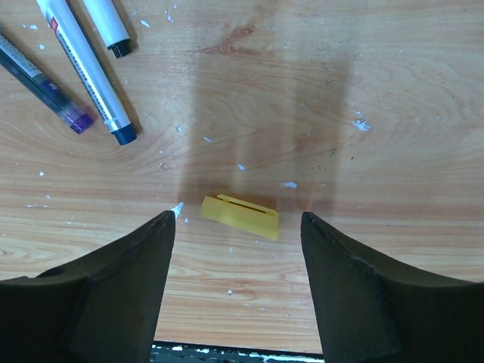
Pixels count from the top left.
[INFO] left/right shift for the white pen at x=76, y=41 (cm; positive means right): -5.9
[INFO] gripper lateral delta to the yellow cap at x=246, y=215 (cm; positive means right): 1.0
